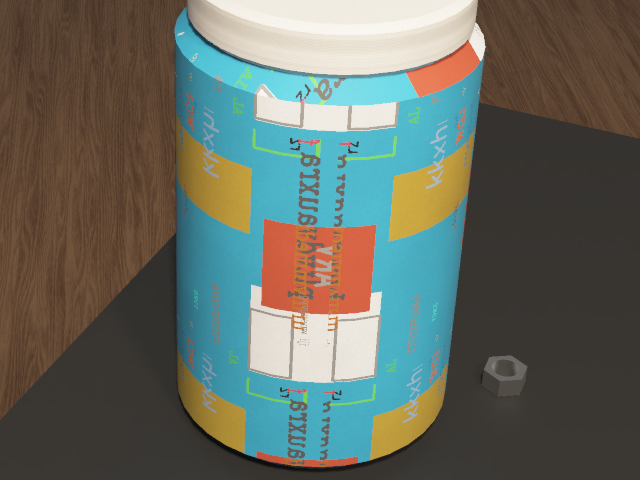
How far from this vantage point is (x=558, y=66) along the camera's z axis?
5.858 ft

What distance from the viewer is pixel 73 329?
130.5cm

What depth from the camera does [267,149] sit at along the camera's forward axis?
390mm

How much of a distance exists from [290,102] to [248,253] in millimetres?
50

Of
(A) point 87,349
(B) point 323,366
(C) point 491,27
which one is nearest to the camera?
(B) point 323,366

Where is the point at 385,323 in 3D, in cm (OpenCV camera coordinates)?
(1.8, 2.3, 42.2)

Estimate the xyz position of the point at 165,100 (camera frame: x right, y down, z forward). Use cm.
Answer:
(-17.2, -15.5, 166.8)

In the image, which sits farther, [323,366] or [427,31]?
[323,366]

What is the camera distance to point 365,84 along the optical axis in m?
0.382

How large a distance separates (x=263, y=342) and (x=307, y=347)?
1.3cm

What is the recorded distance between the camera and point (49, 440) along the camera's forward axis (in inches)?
18.06

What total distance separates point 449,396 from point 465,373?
0.014 metres

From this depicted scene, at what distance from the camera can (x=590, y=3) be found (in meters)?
1.946

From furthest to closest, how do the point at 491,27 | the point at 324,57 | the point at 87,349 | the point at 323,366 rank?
the point at 491,27, the point at 87,349, the point at 323,366, the point at 324,57

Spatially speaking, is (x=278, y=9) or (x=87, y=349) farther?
(x=87, y=349)

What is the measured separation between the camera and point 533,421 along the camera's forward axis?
1.565 feet

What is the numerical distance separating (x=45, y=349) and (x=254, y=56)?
0.934 m

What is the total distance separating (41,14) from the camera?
1.841 m

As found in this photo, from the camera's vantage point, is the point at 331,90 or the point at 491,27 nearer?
the point at 331,90

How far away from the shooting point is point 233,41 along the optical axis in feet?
1.259

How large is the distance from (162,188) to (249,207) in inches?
44.00

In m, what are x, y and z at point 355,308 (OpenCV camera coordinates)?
(0.010, 0.019, 0.415)

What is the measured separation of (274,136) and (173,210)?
1.097m
